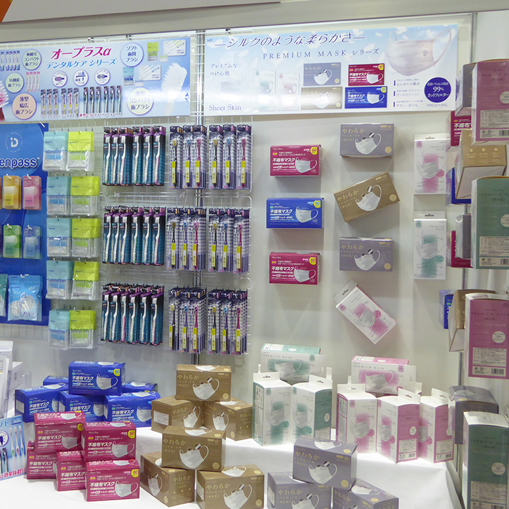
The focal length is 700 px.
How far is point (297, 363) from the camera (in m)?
2.53
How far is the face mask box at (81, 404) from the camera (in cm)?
270.4
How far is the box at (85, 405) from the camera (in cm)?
270.4
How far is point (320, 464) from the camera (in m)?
2.21
